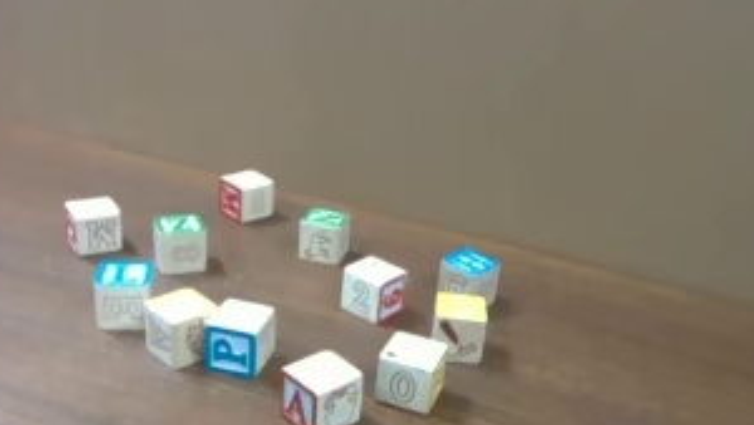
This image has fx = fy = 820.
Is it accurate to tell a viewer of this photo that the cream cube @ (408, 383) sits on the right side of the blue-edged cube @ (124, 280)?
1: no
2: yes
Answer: 2: yes
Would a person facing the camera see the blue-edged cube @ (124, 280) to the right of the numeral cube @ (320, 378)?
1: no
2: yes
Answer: 2: yes
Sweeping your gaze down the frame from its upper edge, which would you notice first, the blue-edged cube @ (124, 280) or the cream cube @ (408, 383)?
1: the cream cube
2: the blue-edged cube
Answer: 2: the blue-edged cube
